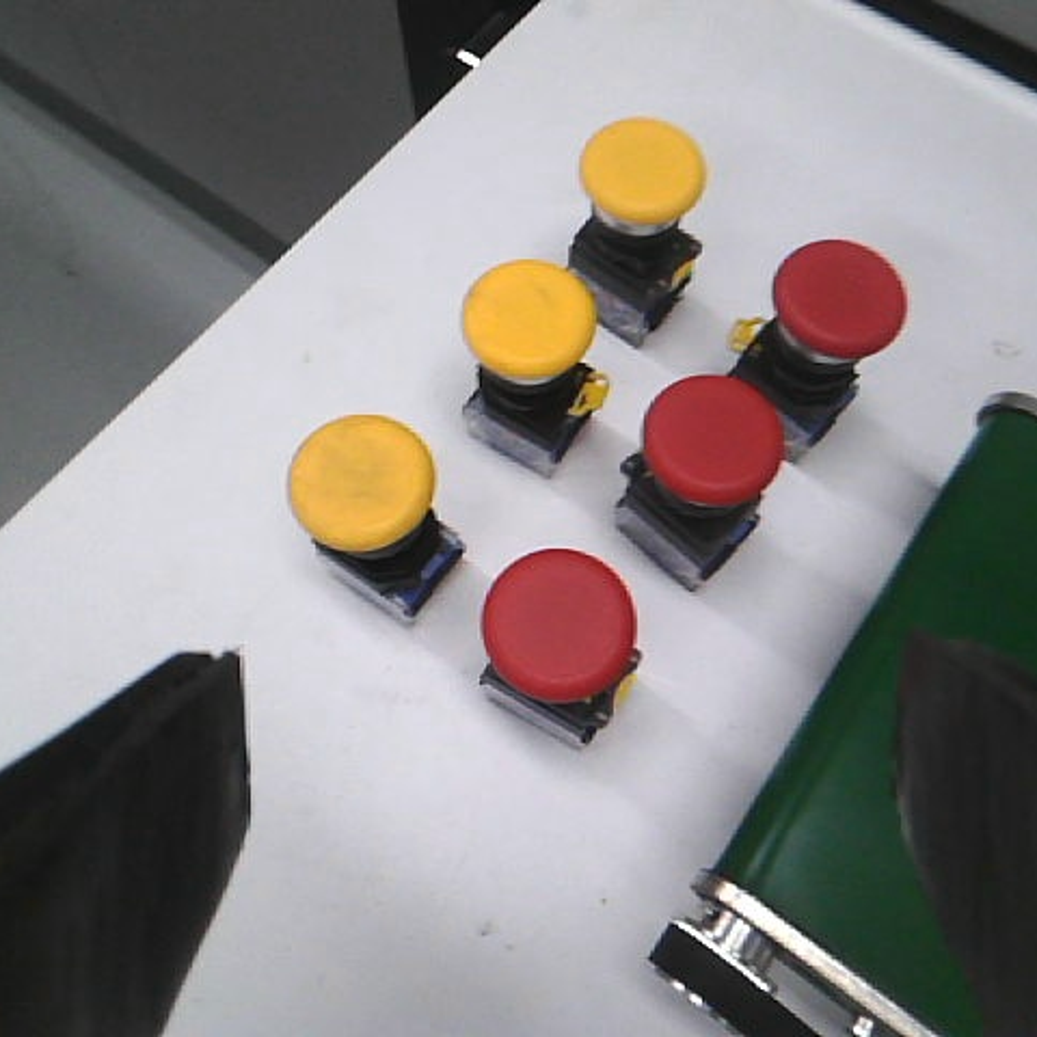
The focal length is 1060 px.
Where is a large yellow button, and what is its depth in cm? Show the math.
Location: (642, 167)
Edges: (580, 170), (705, 170)
Apparent size = 705 - 580 = 125 px
Physical size ~ 3.7 cm
Depth = focal length * physical size / apparent size = 1060 * 3.7 / 125 = 31.4 cm
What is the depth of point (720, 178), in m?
0.41
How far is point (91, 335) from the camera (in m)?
1.23
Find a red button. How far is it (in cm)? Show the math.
Location: (556, 614)
Edges: (482, 625), (636, 625)
Apparent size = 636 - 482 = 154 px
Physical size ~ 3.7 cm
Depth = focal length * physical size / apparent size = 1060 * 3.7 / 154 = 25.5 cm
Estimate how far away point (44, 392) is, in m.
1.20
